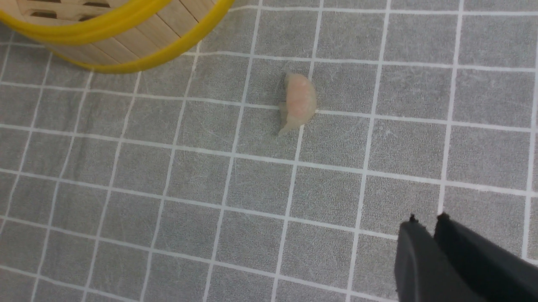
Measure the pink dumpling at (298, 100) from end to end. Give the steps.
Physical size ≈ 3.9 cm
Edge pixels: (297, 129), (299, 74)
Apparent size = √((299 − 297)² + (129 − 74)²) = 55 px
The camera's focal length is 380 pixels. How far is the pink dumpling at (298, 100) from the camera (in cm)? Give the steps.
Depth = focal length × physical size / apparent size = 380 × 3.9 / 55 = 26.9 cm
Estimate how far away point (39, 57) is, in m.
0.352
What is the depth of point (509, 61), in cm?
24.8
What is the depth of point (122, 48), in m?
0.286
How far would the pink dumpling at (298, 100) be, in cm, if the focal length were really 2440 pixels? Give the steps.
Depth = focal length × physical size / apparent size = 2440 × 3.9 / 55 = 173.0 cm
